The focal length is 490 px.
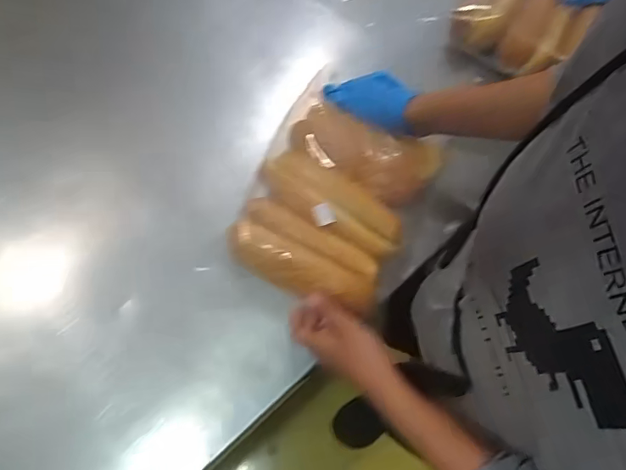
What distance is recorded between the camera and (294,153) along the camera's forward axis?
21.68 inches

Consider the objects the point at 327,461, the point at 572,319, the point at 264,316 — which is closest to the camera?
the point at 572,319

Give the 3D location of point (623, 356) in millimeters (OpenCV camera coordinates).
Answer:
(142, 55, 225)

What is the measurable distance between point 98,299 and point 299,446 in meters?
0.944

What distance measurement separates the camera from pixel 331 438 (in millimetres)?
1344

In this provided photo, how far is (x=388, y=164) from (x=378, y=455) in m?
1.037

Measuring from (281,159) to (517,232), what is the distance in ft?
1.004

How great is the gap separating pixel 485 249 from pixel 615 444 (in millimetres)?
138

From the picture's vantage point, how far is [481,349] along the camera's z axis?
36.3 cm

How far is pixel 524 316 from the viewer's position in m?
0.296

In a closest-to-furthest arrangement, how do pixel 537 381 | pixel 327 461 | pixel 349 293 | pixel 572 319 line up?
pixel 572 319, pixel 537 381, pixel 349 293, pixel 327 461

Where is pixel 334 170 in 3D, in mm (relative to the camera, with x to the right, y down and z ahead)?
(24, -72, 555)

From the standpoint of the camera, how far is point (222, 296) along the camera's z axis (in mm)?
583

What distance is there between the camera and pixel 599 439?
24.1 cm

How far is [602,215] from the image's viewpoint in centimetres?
23.7

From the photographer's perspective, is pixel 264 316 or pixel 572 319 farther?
pixel 264 316

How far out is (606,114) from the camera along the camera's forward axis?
0.802ft

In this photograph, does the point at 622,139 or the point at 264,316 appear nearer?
the point at 622,139

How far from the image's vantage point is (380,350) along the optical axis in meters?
0.472

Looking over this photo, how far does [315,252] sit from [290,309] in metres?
0.098

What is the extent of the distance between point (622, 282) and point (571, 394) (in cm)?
7.0

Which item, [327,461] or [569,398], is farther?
[327,461]

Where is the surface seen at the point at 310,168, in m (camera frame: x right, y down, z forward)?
(-0.003, -0.074, 0.549)
